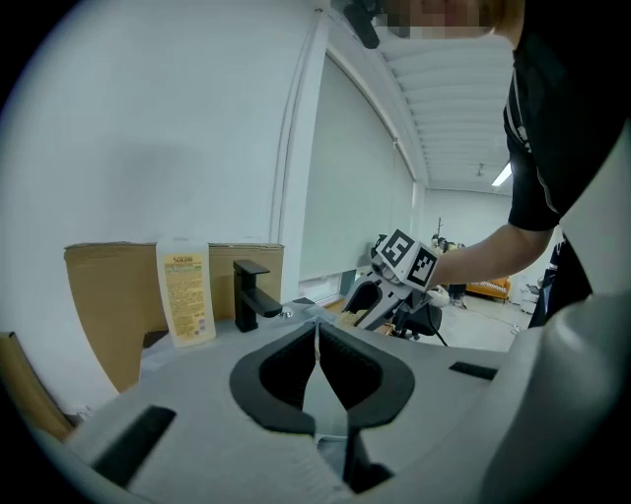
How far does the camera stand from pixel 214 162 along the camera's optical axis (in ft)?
1.04

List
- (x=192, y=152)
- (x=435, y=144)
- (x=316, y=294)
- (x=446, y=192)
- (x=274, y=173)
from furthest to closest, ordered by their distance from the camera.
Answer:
(x=446, y=192), (x=435, y=144), (x=316, y=294), (x=274, y=173), (x=192, y=152)

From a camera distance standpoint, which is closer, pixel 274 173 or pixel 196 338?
pixel 196 338

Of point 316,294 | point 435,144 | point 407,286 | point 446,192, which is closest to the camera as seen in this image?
point 407,286

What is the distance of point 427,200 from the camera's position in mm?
3252

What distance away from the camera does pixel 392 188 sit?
1799 mm

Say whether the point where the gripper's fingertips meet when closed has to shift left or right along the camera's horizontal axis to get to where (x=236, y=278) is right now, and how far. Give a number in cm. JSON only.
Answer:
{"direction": "left", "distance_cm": 18.3}

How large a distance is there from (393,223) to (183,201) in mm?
2224

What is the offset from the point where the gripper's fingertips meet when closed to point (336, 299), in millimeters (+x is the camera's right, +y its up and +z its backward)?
(190, -403, -1221)

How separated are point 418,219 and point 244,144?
366.2 centimetres

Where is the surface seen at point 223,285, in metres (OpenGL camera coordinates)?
(-0.246, -0.095, -0.357)

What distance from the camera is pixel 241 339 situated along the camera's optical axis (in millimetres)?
290

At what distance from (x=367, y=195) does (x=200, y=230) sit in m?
1.31

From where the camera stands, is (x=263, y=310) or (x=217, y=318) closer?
(x=263, y=310)

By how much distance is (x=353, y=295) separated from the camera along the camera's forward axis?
28.9cm

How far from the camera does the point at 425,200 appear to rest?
3.28 metres

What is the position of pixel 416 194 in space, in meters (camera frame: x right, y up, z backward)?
(2.339, 1.303, -2.939)

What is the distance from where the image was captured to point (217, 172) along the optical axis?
0.33 m

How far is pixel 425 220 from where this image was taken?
128.02 inches

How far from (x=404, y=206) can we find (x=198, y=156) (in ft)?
9.45

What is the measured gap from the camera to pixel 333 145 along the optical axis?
2.851 ft

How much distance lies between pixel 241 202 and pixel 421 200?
3.81 m

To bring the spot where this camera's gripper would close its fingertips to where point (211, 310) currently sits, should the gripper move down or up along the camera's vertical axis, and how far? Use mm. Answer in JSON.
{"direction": "down", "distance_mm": 70}

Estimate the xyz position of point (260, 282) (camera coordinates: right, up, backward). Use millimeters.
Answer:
(-166, -97, -435)

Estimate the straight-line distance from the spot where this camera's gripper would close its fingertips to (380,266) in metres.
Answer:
0.18

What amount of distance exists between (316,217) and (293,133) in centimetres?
48.3
